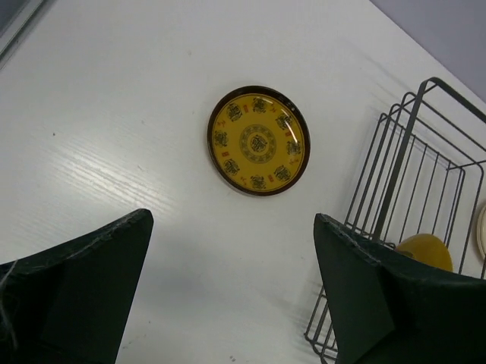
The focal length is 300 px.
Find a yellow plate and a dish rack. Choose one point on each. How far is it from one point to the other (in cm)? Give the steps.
Yellow plate: pixel (259, 143), depth ~ 40.8 cm
Dish rack: pixel (421, 177), depth ~ 51.2 cm
Difference in the image plane ~ 28.9 cm
Depth difference = 51.2 - 40.8 = 10.4 cm
Distance = sqrt(difference in the image plane**2 + depth difference**2) = sqrt(28.9**2 + 10.4**2) = 30.7 cm
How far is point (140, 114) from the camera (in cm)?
36.2
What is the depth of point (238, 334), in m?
0.38
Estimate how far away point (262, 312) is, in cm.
39.5
